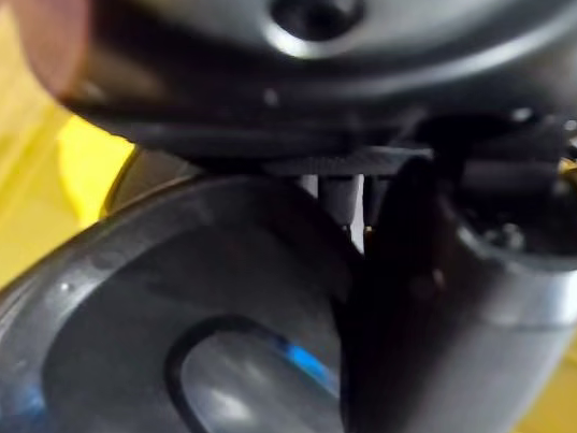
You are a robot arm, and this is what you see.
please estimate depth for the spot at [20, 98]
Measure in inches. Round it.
The depth is 7 inches.
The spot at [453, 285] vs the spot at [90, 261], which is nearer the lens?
The spot at [453, 285], I think.
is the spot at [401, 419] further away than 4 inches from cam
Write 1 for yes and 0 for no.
0
